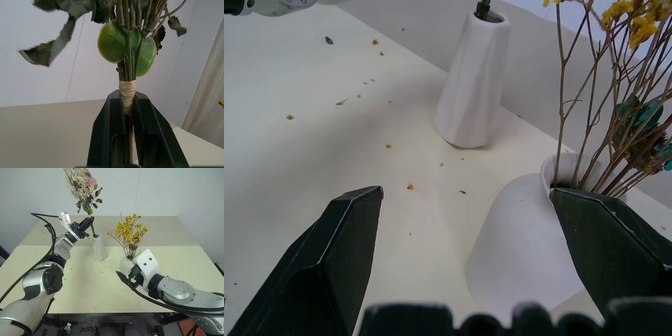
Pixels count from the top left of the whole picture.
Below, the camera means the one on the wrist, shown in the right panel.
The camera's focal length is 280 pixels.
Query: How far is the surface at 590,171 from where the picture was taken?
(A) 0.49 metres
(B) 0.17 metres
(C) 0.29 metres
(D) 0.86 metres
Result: (B) 0.17 metres
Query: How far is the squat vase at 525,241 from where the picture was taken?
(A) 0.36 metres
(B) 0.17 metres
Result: (B) 0.17 metres
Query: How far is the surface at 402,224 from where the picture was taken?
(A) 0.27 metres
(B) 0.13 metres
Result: (A) 0.27 metres
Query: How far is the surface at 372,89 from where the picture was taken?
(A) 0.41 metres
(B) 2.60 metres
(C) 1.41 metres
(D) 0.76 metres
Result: (A) 0.41 metres
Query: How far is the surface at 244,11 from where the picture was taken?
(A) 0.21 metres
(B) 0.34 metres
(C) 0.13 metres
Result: (A) 0.21 metres
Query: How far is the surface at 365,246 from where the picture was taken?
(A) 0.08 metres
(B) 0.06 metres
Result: (A) 0.08 metres
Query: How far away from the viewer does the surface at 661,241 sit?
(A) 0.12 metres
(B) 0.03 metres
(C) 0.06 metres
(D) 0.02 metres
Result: (C) 0.06 metres
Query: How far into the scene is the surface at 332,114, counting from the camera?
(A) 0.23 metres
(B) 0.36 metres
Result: (B) 0.36 metres
